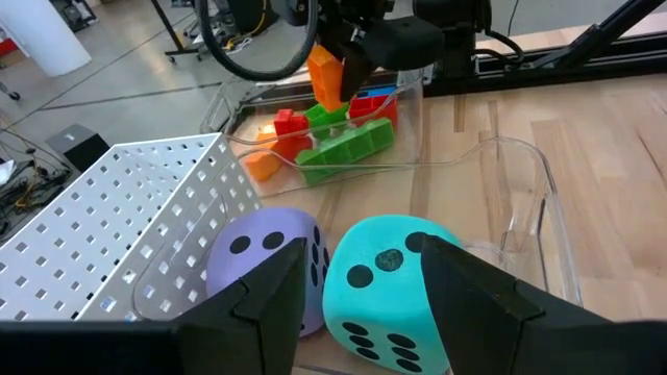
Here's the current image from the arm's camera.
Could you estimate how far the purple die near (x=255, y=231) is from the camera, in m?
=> Around 0.262 m.
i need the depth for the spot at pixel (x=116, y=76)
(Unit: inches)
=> Somewhere near 177.6 in.
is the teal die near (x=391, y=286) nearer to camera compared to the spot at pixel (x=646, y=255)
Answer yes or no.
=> yes
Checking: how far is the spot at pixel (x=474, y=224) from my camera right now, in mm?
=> That's 316 mm.
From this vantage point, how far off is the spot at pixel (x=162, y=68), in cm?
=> The depth is 428.5 cm.
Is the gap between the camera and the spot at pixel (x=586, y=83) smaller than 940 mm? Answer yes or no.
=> yes
